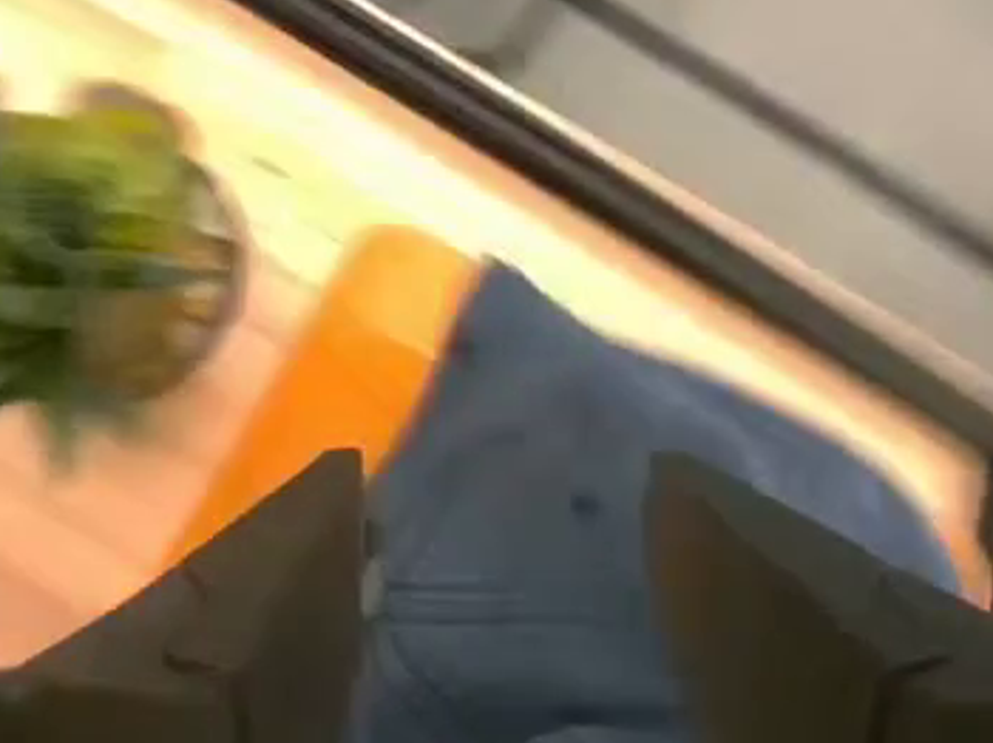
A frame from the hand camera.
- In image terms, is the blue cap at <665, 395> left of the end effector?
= No
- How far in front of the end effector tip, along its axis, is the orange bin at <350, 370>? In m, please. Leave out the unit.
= 0.214
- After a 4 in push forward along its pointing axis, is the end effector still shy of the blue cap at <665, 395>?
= Yes
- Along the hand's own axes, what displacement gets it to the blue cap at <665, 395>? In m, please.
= right by 0.057, down by 0.055 and forward by 0.146
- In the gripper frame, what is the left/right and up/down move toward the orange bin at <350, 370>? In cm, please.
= left by 4.0 and down by 7.5
